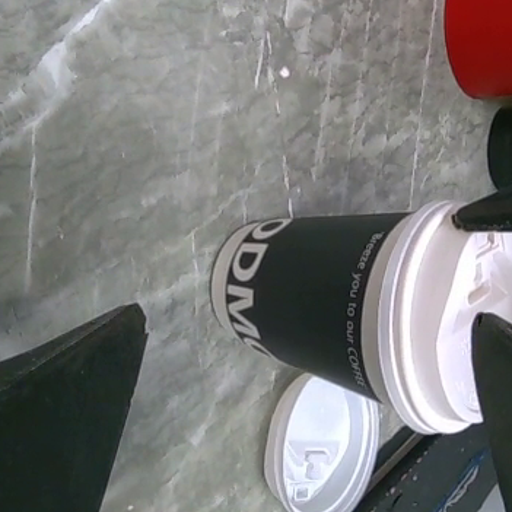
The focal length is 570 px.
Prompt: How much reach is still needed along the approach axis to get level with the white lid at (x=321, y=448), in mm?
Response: 43 mm

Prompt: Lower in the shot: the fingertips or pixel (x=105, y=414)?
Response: pixel (x=105, y=414)

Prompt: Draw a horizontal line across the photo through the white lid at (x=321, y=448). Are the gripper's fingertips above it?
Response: yes

